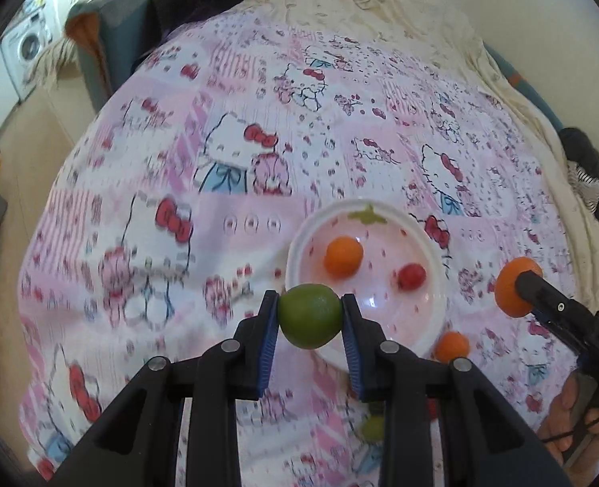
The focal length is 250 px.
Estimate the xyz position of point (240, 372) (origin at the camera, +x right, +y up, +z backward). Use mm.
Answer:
(-19, -41, -70)

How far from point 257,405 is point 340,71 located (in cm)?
54.8

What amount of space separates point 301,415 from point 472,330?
246 mm

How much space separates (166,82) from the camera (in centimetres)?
24.8

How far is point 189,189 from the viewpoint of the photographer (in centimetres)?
22.9

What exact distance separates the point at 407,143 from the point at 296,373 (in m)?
0.373

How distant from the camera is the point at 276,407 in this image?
0.189 m

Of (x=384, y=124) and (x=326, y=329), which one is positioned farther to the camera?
(x=384, y=124)

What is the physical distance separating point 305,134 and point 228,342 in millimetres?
297

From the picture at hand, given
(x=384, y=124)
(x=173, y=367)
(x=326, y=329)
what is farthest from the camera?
(x=384, y=124)

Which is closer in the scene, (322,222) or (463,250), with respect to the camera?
(322,222)

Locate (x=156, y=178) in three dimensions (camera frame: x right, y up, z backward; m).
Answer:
(-0.147, 0.065, -0.216)

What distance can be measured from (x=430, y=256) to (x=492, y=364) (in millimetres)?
194

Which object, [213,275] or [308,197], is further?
[308,197]

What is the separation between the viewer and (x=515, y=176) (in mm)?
433

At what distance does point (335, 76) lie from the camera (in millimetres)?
390

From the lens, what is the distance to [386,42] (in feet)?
1.957

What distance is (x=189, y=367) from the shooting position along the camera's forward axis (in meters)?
0.068

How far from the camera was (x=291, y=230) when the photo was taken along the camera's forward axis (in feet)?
0.835

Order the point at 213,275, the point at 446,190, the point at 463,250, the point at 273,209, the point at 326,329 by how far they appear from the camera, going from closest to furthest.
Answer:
the point at 326,329 → the point at 213,275 → the point at 273,209 → the point at 463,250 → the point at 446,190

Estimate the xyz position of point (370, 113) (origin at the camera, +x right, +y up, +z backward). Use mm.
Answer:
(121, 225, -371)

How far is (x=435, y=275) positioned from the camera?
0.897ft
